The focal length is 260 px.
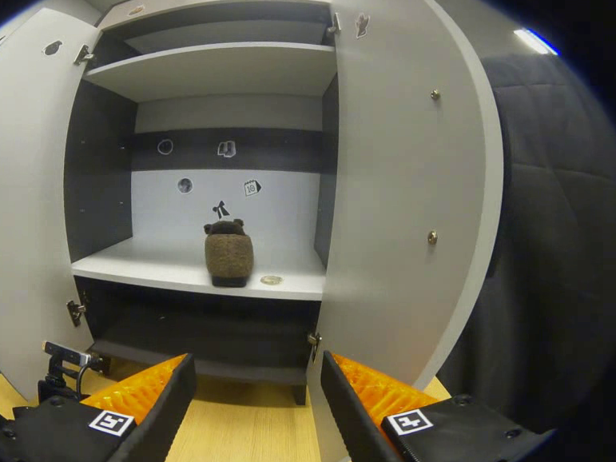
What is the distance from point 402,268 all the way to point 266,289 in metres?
0.258

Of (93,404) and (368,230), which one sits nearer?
(93,404)

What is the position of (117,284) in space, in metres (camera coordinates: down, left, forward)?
(0.146, 0.465, 0.491)

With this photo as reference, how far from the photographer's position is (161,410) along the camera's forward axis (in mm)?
66

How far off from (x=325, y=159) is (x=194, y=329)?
21.89 inches

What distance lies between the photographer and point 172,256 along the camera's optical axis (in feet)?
1.618

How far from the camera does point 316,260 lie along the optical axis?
1.839 feet

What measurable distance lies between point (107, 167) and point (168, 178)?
0.186m

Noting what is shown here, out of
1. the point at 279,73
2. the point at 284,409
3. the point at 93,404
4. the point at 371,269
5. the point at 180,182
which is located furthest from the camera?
the point at 180,182

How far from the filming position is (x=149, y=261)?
43.5 cm

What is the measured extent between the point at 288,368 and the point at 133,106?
0.865 metres

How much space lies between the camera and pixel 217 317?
1.859 feet

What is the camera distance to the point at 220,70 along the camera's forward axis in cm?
45.4

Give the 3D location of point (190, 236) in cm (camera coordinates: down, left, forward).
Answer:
(1.6, 33.2, 67.3)

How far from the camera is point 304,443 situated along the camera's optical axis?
31.6 cm

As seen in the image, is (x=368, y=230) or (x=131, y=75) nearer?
(x=368, y=230)

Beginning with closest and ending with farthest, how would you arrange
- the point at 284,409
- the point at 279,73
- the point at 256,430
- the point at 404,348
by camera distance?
the point at 404,348 → the point at 256,430 → the point at 284,409 → the point at 279,73

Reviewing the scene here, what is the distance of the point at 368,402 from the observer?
0.087m

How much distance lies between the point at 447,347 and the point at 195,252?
559 millimetres

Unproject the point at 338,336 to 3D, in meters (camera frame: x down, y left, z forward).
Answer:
(0.146, -0.043, 0.293)

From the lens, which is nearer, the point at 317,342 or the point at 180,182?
the point at 317,342

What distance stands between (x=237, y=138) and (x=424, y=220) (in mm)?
624

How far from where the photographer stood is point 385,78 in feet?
0.636
